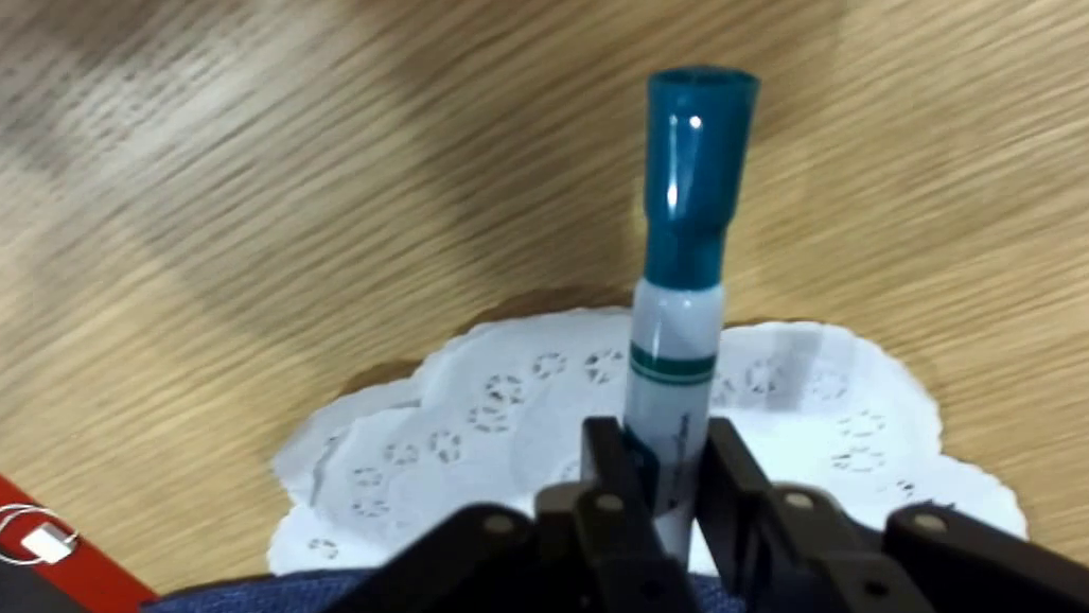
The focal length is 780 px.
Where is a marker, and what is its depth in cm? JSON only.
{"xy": [703, 97], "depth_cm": 12.1}
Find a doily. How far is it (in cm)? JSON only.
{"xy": [449, 438], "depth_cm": 25.8}
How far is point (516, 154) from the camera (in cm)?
19.7
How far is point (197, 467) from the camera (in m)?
0.282
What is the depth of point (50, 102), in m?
0.201
